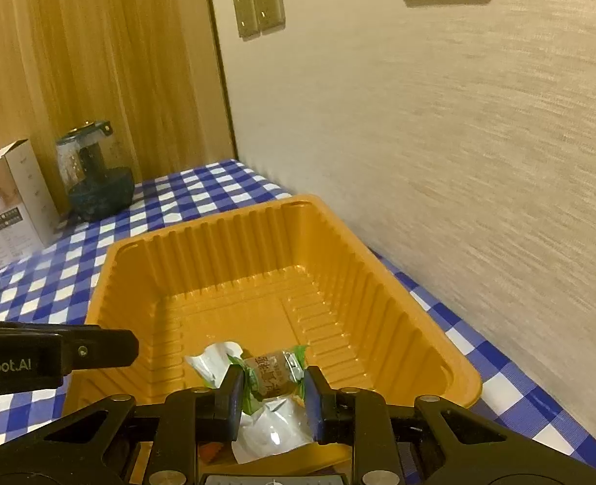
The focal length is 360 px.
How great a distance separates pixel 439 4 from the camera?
0.664 ft

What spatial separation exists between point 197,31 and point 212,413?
732 mm

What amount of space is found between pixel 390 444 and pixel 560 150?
19.3 centimetres

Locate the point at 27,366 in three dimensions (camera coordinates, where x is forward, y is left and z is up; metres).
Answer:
(0.086, 0.085, -0.037)

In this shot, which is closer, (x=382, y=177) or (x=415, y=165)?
(x=415, y=165)

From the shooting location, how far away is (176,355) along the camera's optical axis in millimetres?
279

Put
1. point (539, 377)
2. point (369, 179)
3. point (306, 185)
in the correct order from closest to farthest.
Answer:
point (539, 377) < point (369, 179) < point (306, 185)

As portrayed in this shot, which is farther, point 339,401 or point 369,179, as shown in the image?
point 369,179

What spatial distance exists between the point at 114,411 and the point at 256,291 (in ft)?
0.893

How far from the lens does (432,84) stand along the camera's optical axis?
0.243 metres

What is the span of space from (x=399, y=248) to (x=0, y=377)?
33.2 centimetres

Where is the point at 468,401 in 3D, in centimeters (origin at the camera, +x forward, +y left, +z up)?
(14.2, -8.0, -7.0)

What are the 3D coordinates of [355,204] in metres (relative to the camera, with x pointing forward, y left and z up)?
(0.401, -0.064, 0.043)

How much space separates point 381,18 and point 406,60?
4.6 centimetres

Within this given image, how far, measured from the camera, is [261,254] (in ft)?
1.200

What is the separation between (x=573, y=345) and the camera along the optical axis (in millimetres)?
181

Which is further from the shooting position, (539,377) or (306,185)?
(306,185)

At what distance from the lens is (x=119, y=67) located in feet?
1.909

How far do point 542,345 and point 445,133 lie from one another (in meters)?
0.169

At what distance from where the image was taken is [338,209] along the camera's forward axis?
442mm

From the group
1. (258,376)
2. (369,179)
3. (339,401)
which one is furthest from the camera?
(369,179)

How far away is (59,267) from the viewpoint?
17.71 inches

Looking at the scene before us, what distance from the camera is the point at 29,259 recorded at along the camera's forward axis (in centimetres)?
49.0
